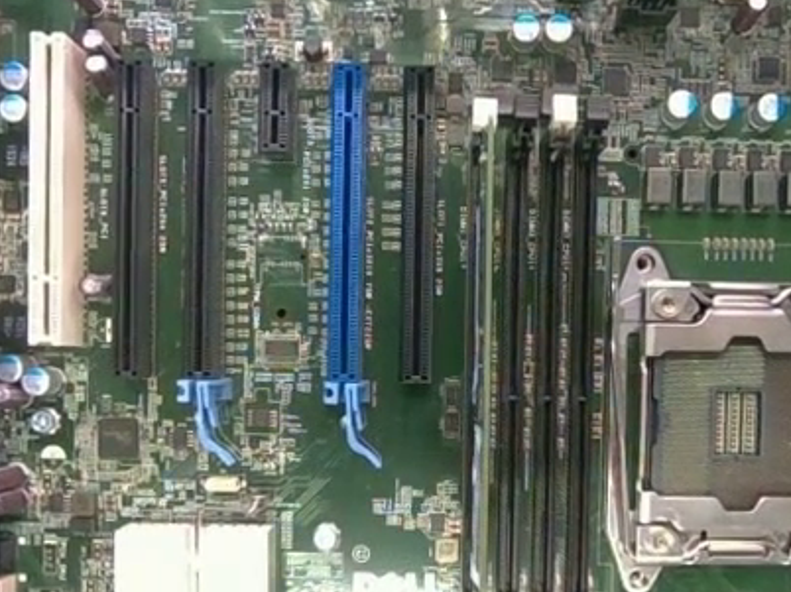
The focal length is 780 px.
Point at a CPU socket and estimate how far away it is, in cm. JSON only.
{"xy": [742, 465], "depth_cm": 23.1}
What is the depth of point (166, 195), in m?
0.227
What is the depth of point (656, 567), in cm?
23.2
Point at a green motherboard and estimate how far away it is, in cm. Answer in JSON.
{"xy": [331, 504], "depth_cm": 23.0}
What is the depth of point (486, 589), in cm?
23.0
